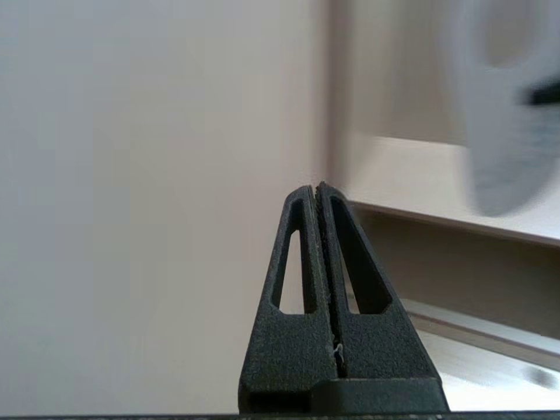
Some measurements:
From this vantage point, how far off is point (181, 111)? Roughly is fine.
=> 0.43 metres
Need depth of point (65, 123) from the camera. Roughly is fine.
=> 0.30 metres
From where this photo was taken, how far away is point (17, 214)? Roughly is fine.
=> 0.27 metres
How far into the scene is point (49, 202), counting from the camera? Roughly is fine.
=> 0.30 metres
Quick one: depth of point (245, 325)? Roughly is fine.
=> 0.67 metres
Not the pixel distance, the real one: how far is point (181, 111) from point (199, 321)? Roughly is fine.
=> 0.29 metres
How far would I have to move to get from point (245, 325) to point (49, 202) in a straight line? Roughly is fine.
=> 0.44 metres
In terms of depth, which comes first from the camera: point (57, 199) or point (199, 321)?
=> Point (57, 199)
